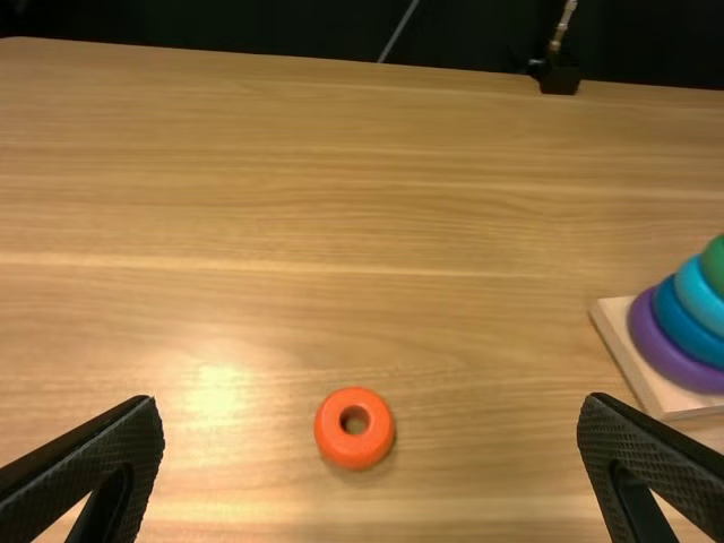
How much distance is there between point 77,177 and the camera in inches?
14.72

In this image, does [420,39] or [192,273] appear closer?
[192,273]

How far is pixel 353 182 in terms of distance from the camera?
400 mm

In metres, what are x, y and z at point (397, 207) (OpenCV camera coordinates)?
(0.027, -0.053, 0.383)

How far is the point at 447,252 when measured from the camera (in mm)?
353

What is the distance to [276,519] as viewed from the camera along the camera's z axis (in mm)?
219

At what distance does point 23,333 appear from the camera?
275 millimetres

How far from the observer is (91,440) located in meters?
0.067

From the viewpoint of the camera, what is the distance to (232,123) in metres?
0.446

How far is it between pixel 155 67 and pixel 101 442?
55.0 cm

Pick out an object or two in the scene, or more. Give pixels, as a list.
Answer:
- orange ring (355, 429)

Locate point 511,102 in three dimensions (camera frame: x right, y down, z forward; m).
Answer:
(0.175, -0.200, 0.527)

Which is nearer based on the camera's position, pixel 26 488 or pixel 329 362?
pixel 26 488

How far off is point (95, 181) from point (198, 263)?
0.137 metres

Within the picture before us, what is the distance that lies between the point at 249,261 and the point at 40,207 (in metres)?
0.178

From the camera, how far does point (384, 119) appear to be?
1.559 feet

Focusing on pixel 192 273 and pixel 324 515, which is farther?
pixel 192 273

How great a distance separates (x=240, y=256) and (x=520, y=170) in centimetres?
28.3
